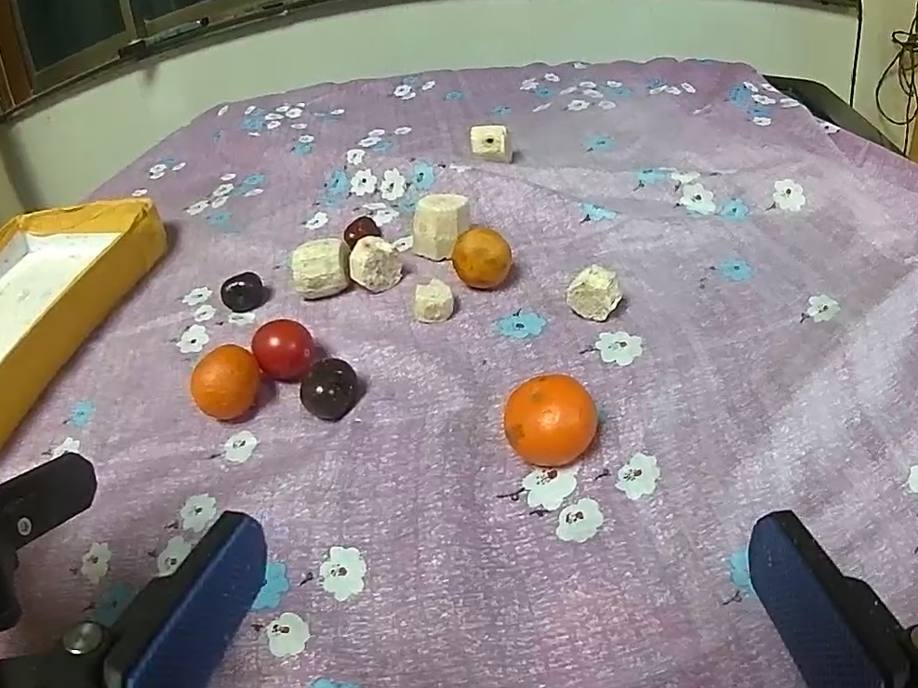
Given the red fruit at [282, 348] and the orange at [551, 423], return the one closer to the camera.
The orange.
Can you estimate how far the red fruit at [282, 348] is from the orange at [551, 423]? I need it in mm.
130 mm.
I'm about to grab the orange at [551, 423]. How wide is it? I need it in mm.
33 mm.
